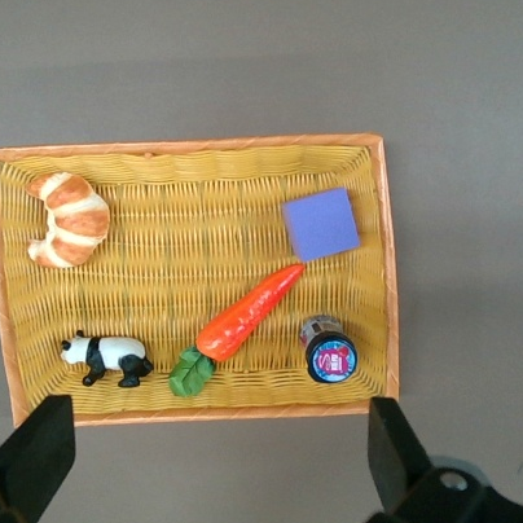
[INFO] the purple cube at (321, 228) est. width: 6.5 cm.
